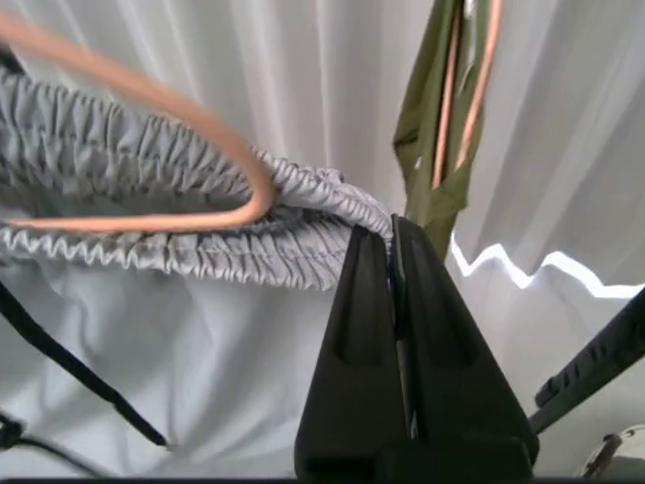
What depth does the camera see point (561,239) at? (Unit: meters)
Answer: 1.157 meters or so.
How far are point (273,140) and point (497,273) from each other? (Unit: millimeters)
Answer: Roughly 783 millimeters.
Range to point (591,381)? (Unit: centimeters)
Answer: Its depth is about 44.4 centimeters.
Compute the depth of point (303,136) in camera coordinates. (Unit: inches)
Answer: Approximately 50.6 inches.
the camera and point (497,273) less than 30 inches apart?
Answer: no
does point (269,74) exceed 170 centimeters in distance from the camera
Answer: no
